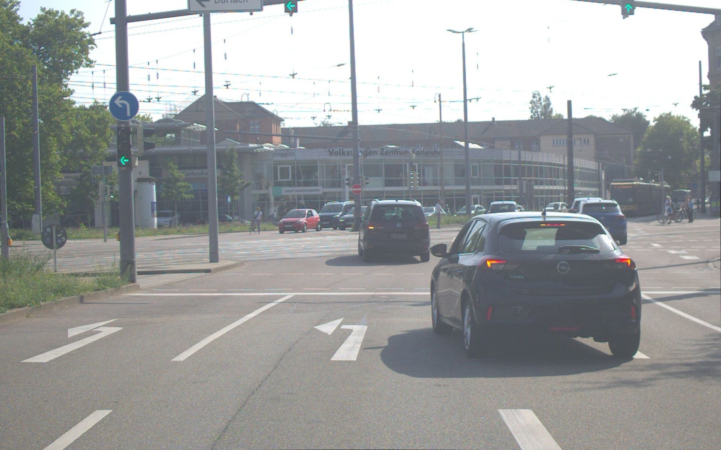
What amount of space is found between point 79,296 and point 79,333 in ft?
16.0

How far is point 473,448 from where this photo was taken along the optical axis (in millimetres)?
8153

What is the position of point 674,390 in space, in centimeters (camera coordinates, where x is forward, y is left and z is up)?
(1055, -259, -138)

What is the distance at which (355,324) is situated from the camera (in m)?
16.5

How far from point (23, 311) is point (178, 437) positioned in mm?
9018

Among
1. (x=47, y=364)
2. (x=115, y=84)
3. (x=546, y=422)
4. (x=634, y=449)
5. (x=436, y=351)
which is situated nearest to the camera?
(x=634, y=449)

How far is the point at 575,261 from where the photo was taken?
38.0 feet

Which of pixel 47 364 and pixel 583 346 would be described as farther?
pixel 47 364

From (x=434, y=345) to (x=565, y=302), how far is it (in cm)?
293

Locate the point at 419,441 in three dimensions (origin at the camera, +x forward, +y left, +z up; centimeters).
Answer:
(820, -39, -140)

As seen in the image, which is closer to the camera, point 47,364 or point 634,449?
point 634,449

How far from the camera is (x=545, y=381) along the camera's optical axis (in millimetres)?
11136

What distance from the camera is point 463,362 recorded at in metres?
12.6

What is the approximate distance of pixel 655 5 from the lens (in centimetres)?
2634

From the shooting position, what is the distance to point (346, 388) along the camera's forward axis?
10.7m

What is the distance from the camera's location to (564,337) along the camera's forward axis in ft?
37.7

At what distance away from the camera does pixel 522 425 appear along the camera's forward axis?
8.91m

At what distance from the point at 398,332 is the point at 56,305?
573 cm

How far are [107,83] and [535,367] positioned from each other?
15.6m

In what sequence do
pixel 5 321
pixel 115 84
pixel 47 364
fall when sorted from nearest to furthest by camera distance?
pixel 47 364, pixel 5 321, pixel 115 84

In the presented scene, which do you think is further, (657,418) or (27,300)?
(27,300)

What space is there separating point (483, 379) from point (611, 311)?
52.7 inches

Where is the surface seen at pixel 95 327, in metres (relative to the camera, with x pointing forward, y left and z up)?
(16.00, 3.26, -1.33)
